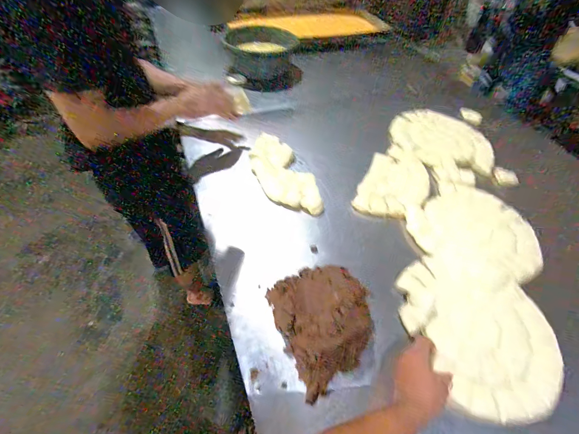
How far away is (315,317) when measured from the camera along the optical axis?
526 millimetres

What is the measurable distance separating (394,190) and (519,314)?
0.385m

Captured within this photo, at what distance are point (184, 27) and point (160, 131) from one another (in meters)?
0.810

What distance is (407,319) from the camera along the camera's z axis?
57.7 cm

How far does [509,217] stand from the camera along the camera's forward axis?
0.749 meters

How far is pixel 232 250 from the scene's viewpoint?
26.45 inches

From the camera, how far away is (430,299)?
574mm

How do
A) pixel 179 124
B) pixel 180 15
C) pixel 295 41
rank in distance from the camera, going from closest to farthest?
pixel 179 124 < pixel 295 41 < pixel 180 15

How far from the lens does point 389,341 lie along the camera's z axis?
1.860 feet

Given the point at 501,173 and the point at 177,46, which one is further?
the point at 177,46

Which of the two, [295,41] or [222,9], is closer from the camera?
[295,41]

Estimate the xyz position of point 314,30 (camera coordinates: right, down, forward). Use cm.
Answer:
(13.1, -96.2, 149.8)

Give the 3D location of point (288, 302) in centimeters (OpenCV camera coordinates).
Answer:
(-0.3, 16.6, 56.3)

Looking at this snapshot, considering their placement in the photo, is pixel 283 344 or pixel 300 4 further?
pixel 300 4

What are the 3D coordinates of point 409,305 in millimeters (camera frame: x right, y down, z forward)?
(244, 182, 589)

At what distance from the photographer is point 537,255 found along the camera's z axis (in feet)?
2.264

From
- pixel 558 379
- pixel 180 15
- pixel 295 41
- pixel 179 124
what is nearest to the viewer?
pixel 558 379

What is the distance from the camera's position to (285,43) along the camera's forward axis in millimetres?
1131

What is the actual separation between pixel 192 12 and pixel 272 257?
1.261 meters

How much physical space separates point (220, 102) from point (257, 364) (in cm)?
72.4

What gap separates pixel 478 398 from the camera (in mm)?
486

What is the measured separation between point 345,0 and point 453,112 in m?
0.815

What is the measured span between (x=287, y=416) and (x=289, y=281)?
23.3cm
